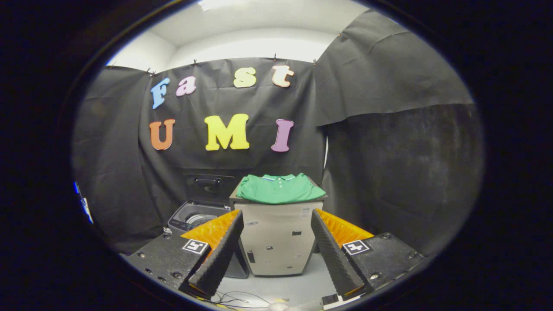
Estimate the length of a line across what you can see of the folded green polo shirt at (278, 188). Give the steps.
Physical size ≈ 33.2 cm
Endpoints: (235, 190), (320, 187)
Apparent size = sqrt((320 - 235)^2 + (190 - 187)^2) = 85 px
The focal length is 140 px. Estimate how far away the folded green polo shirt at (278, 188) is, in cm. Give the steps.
Depth = focal length * physical size / apparent size = 140 * 33.2 / 85 = 54.7 cm
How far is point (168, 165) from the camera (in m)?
0.955
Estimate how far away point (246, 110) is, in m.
0.999
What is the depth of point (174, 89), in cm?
85.1
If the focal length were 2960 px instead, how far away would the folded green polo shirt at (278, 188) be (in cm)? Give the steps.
Depth = focal length * physical size / apparent size = 2960 * 33.2 / 85 = 1156.1 cm
